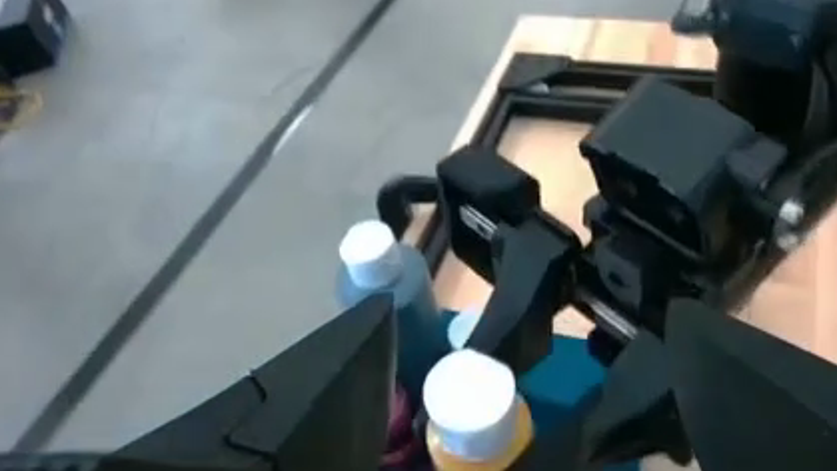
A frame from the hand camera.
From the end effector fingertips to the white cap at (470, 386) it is 82 mm.
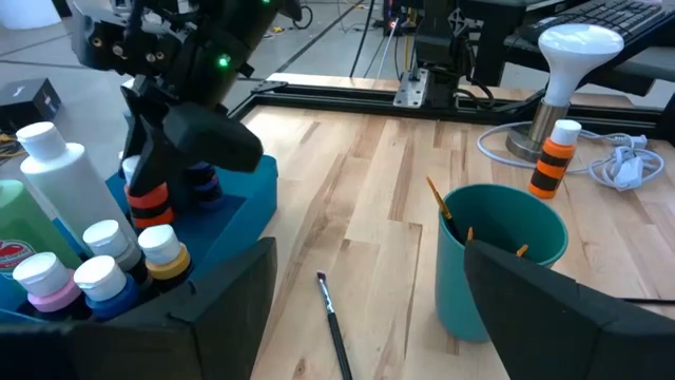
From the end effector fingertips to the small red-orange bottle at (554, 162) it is 400 mm.
